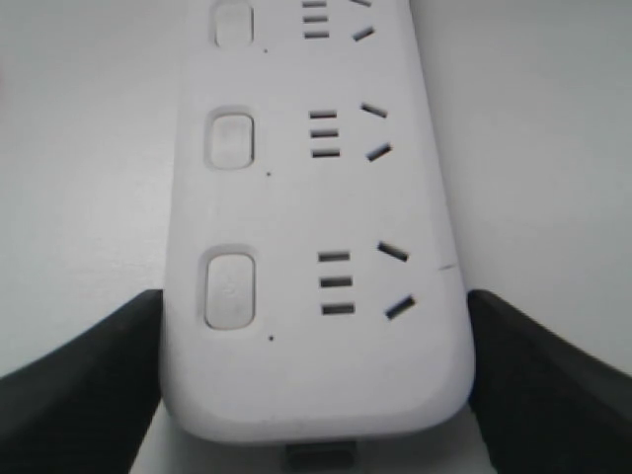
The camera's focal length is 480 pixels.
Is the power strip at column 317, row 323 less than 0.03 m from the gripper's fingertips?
yep
